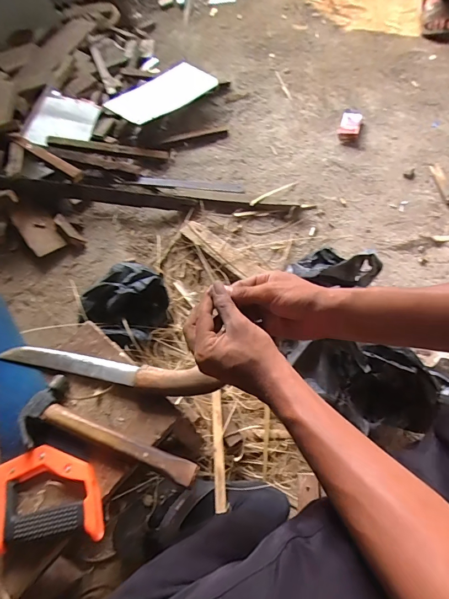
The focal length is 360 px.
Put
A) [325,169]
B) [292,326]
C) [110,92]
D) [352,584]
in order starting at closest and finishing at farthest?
[352,584], [292,326], [325,169], [110,92]

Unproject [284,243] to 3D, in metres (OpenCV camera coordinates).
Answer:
(0.154, -0.144, 0.926)

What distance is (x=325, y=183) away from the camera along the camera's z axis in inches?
40.36

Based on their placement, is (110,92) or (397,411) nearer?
(397,411)

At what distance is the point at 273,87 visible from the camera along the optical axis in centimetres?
126.2

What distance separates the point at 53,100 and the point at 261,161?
681 mm

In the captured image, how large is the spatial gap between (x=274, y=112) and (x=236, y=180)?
0.33 m

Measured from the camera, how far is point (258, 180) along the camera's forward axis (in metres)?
1.05

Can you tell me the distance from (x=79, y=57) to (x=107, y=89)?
0.17 metres

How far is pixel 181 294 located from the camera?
2.809 ft

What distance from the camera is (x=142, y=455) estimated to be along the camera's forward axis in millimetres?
452

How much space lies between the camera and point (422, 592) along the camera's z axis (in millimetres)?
206

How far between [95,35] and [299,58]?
76.7 cm

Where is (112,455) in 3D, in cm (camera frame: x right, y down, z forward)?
(-14.3, 20.0, 46.0)

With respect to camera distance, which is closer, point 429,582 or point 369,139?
point 429,582

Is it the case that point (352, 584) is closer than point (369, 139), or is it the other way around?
point (352, 584)

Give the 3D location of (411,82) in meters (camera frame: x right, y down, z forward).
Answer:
(0.641, -0.745, 1.232)

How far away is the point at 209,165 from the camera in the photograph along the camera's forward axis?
3.616ft

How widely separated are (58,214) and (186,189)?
352mm

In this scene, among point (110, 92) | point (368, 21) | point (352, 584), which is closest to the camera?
point (352, 584)

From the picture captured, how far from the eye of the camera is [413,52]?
1323 mm

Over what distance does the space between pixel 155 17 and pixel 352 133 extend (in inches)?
44.69

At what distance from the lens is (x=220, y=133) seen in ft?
3.83
